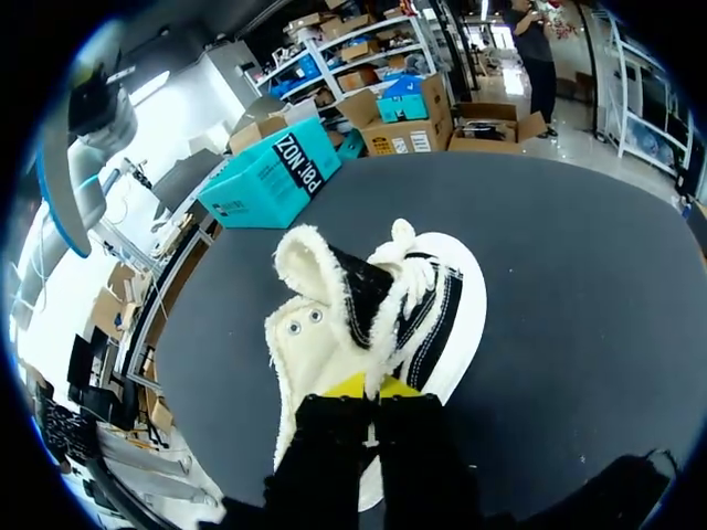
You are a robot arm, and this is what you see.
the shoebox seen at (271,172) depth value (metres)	0.355
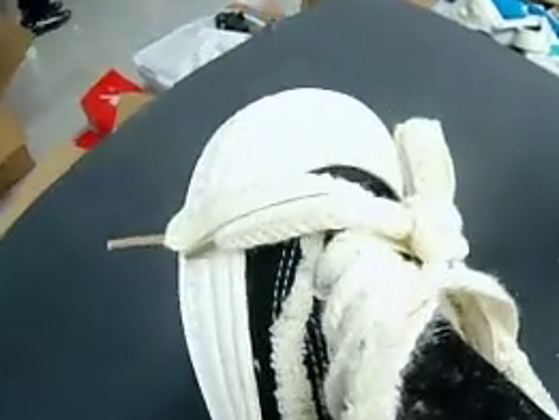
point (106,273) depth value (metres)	0.368
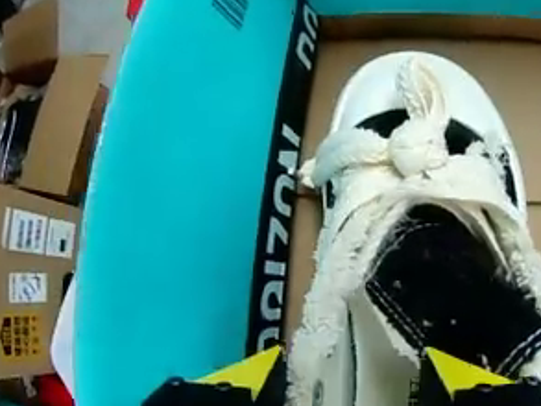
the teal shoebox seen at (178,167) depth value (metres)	0.126
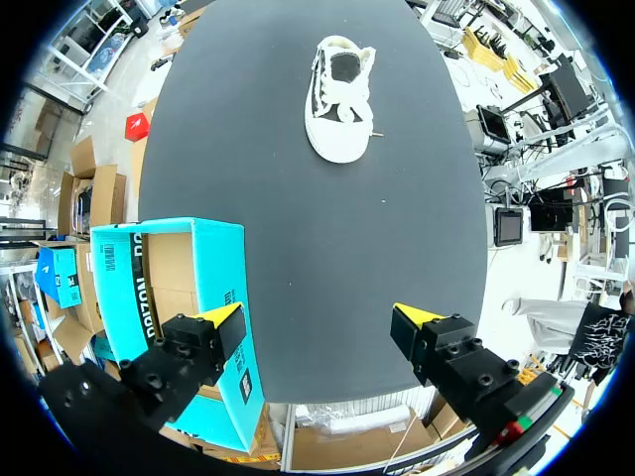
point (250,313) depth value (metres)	0.313
